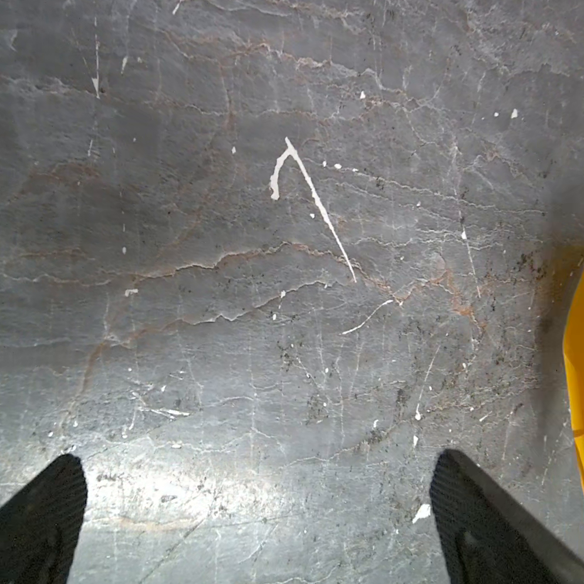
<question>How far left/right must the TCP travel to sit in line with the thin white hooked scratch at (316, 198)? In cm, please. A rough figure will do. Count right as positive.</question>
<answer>3</answer>
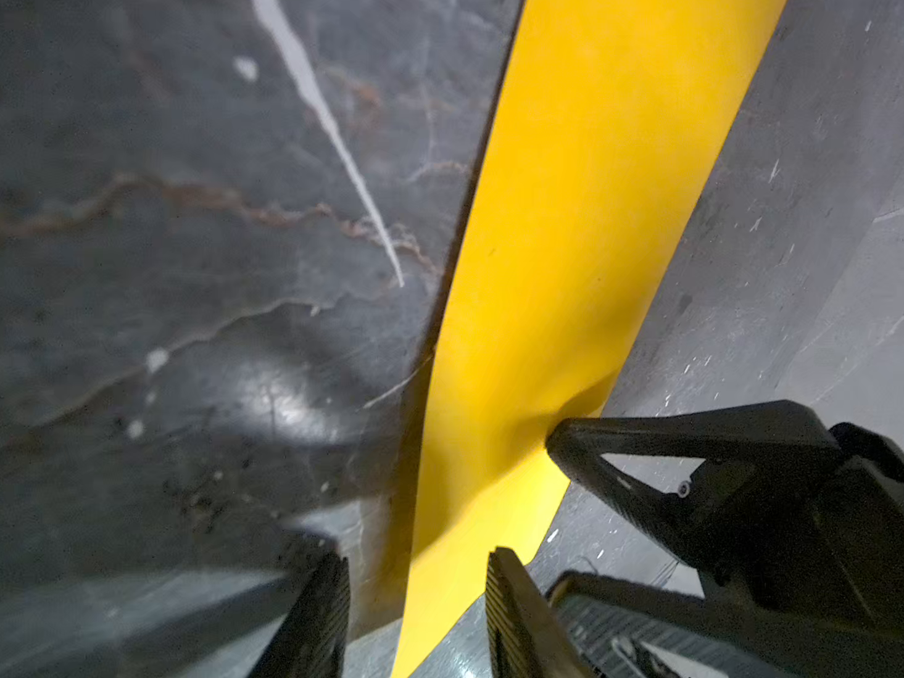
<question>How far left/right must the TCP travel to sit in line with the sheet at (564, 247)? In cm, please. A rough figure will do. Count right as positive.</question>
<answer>4</answer>
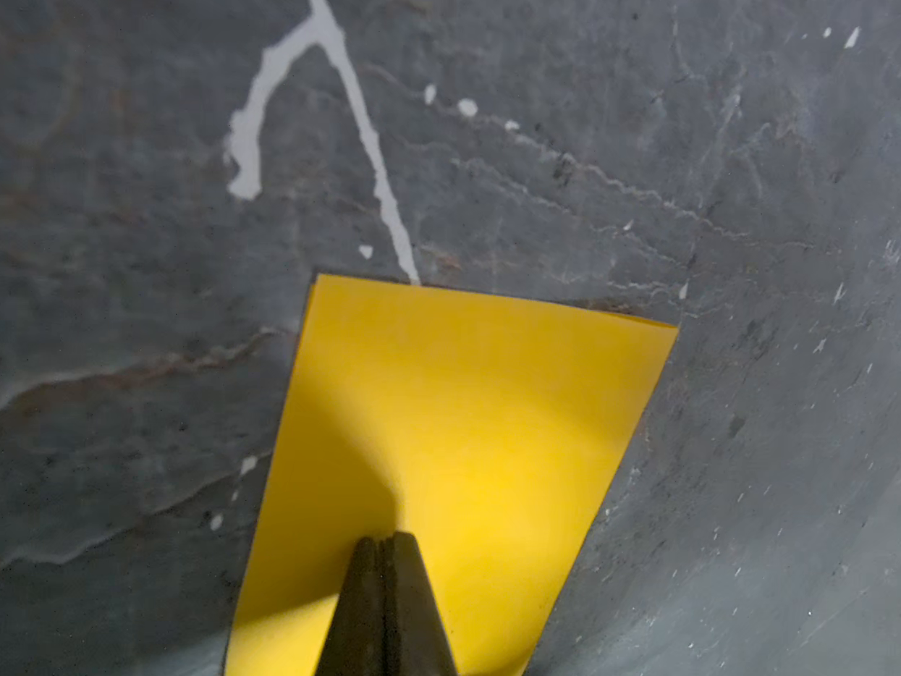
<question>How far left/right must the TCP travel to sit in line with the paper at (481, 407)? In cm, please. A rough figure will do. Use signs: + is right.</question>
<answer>2</answer>
